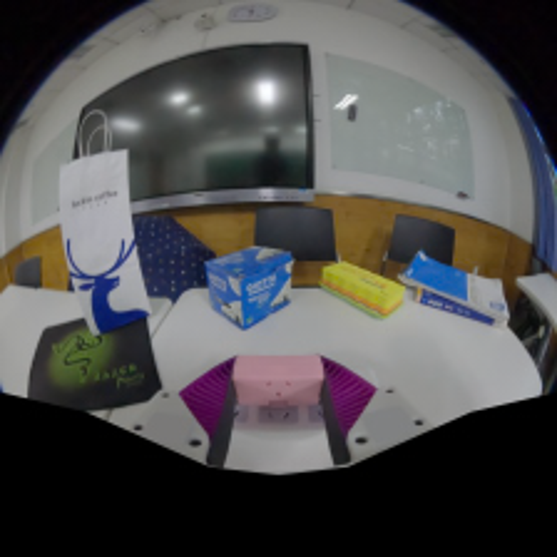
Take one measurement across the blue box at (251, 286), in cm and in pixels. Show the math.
True span ≈ 13.6 cm
Edge pixels: (209, 294), (290, 280)
Span in pixels = √((290 - 209)² + (294 - 280)²) = 82 px
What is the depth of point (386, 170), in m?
1.245
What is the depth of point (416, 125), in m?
1.053
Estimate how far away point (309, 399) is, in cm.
13.4
